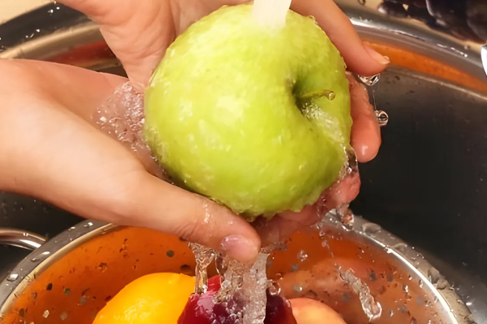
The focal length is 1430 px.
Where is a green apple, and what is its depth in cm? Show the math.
Pixel: (250, 110)
Edges: (159, 62), (347, 161)
Apparent size = √((347 − 159)² + (161 − 62)²) = 212 px
Real size ≈ 8.2 cm
Distance from the camera = focal length × real size / apparent size = 1430 × 8.2 / 212 = 55.3 cm
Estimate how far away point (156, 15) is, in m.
0.664
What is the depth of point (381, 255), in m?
0.655
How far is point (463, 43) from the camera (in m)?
0.712
